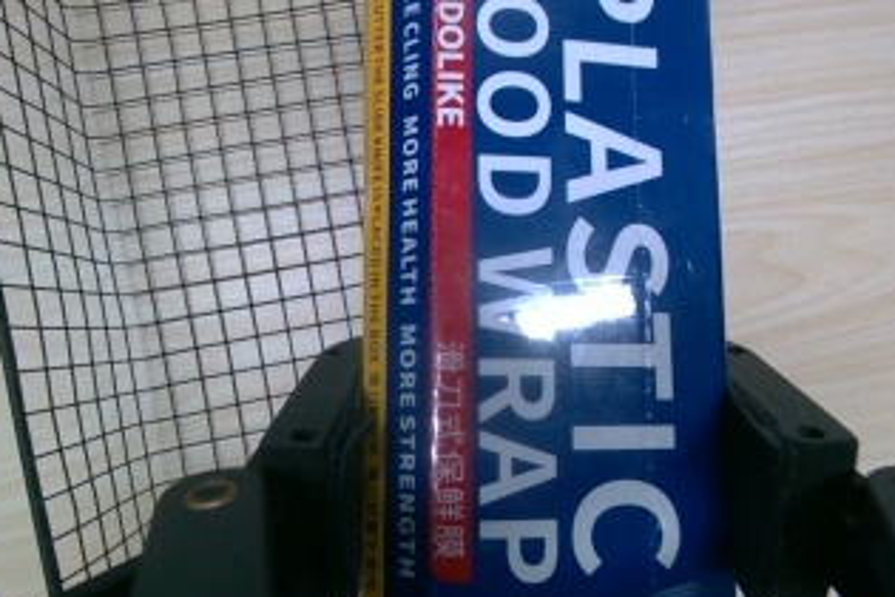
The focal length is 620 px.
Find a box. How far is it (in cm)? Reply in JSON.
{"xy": [544, 376], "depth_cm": 8.0}
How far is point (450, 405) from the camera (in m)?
0.078
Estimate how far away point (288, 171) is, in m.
0.255
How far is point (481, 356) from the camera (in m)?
0.079
